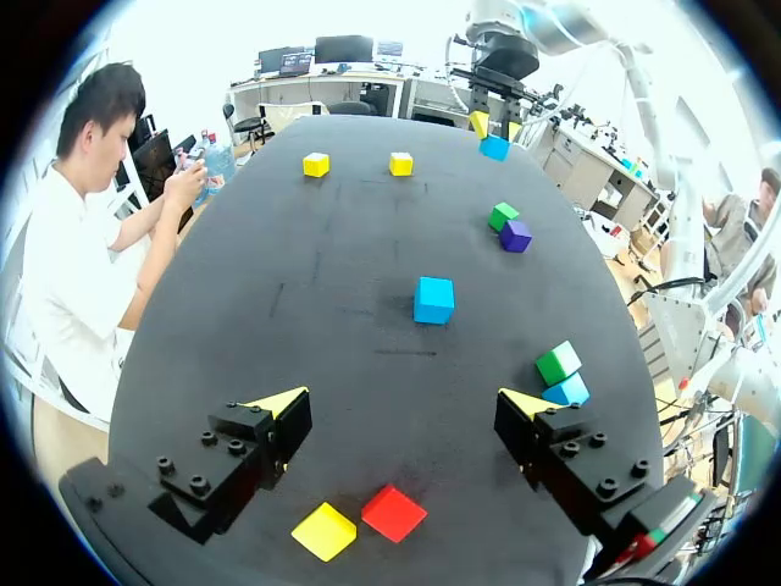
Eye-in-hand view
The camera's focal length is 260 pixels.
<question>What does the blue cube at 435,296 measure across?</question>
<answer>3.4cm</answer>
<question>Please tell me the depth of the green cube at 559,363 as seen from the camera.</question>
<answer>20.1cm</answer>
<question>Find the distance between the blue cube at 435,296 and the camera.</question>
<answer>22.2cm</answer>
